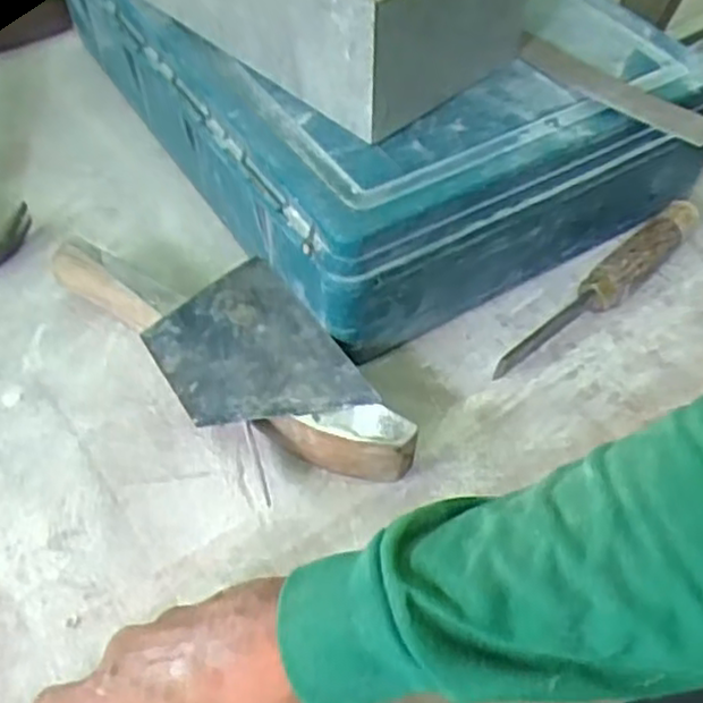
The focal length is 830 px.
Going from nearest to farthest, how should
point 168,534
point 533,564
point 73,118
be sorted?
point 533,564 → point 168,534 → point 73,118

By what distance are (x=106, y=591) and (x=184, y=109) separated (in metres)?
0.314

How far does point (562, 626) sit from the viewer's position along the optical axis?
28.4 cm

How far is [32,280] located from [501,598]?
1.419 ft

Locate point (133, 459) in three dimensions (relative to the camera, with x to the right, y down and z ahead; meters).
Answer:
(-0.130, 0.064, 0.498)

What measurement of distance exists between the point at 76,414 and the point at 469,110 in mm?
309

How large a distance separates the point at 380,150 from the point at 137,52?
0.221 m

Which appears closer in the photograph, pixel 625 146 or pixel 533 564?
pixel 533 564

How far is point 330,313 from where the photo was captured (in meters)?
0.494

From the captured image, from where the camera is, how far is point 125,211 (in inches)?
24.87

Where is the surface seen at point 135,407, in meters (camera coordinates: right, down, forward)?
(-0.134, 0.035, 0.522)

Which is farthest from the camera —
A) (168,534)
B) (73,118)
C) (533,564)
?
(73,118)

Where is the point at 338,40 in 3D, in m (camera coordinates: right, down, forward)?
(-0.007, -0.174, 0.463)

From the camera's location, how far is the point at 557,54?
54.8cm

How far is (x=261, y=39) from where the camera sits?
50.9cm

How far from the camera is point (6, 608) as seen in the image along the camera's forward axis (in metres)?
0.441

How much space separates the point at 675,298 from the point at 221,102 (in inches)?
13.23

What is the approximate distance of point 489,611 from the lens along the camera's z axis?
0.944 feet

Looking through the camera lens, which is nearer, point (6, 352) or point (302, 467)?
point (302, 467)

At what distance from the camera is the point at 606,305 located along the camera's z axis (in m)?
0.562

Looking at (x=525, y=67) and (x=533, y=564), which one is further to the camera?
(x=525, y=67)

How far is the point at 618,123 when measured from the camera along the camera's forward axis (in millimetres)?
506

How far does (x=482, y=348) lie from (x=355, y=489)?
0.133 m
